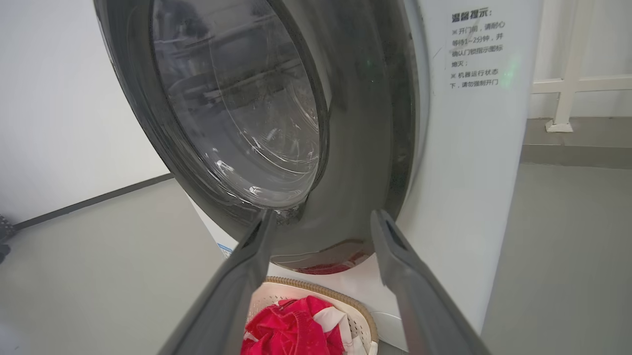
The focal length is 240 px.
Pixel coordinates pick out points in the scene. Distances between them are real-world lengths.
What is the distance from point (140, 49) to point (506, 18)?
420 mm

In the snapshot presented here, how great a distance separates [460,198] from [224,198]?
0.344m

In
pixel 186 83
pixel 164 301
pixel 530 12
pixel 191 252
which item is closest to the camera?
pixel 530 12

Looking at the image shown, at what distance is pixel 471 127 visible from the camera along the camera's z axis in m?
0.172

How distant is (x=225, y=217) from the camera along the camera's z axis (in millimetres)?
416

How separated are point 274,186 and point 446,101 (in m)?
0.278

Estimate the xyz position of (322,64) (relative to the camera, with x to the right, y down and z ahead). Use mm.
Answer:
(5, -78, 171)

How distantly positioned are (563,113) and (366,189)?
3.105 ft

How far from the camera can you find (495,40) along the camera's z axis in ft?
0.460

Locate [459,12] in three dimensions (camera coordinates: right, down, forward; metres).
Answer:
(0.087, -0.099, 0.143)

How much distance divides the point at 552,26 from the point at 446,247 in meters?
0.912

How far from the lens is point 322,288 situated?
1.397 feet

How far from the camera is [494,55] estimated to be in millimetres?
144

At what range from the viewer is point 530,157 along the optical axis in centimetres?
76.5

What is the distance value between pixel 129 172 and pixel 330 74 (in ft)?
5.781

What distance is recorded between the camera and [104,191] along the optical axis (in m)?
1.455

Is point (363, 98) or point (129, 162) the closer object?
point (363, 98)

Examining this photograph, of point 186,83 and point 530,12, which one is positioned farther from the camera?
point 186,83

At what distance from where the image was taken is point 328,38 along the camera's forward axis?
0.157 metres

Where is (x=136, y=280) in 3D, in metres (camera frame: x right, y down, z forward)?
(-0.586, 0.343, 0.772)

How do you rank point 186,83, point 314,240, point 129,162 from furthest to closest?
point 129,162
point 186,83
point 314,240

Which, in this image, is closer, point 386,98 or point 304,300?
point 386,98

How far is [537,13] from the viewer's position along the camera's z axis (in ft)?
0.410
